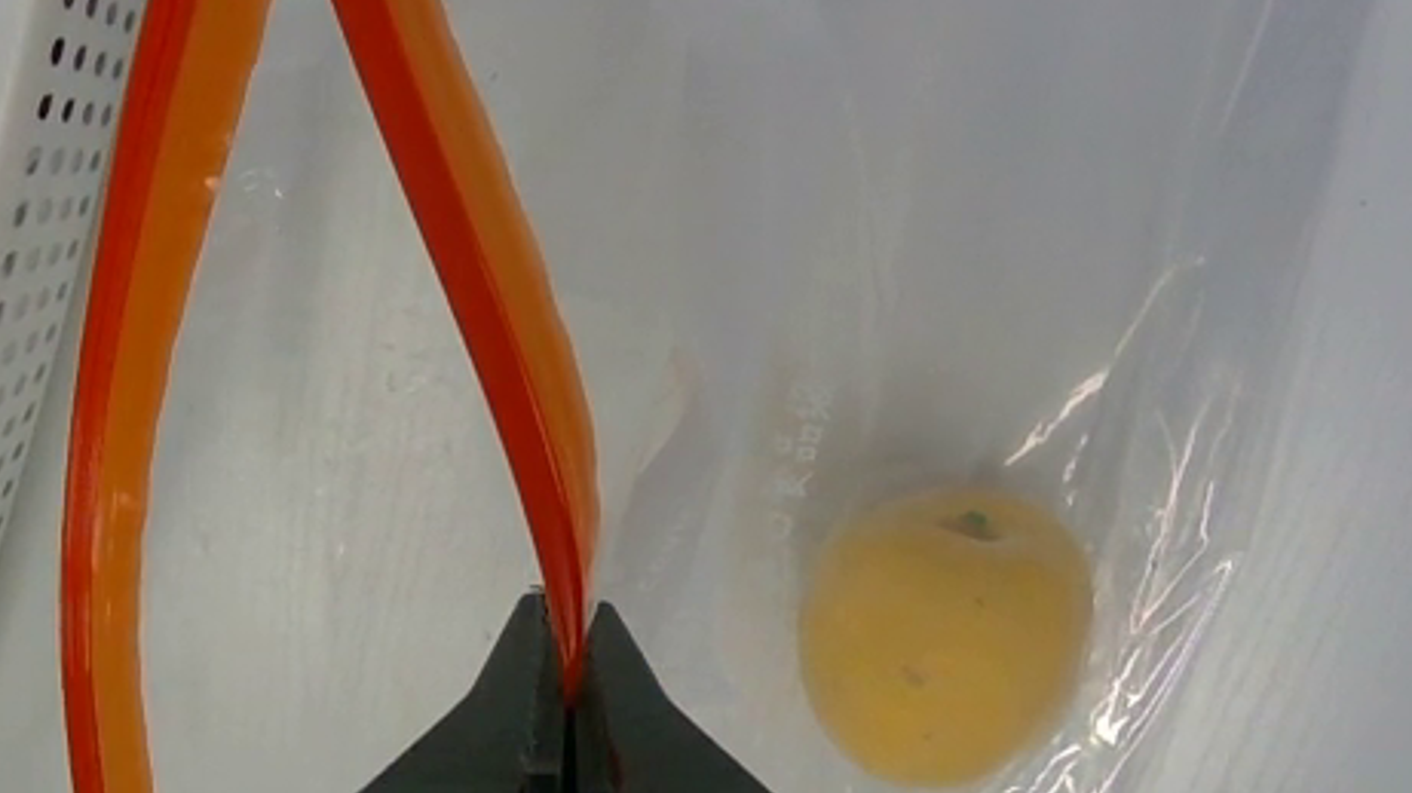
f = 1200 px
Prompt: will need to grip the yellow round fruit located at (x=947, y=607), how wide is it
(Unit: centimeters)
Response: 6.1 centimeters.

